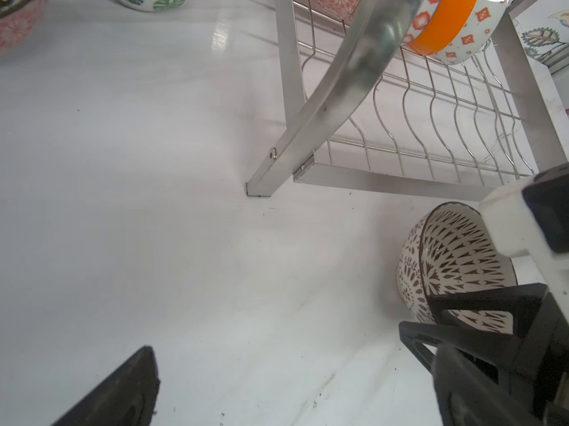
From the end effector fingertips to the brown-patterned bowl at (450, 259) it is 20.5 cm.
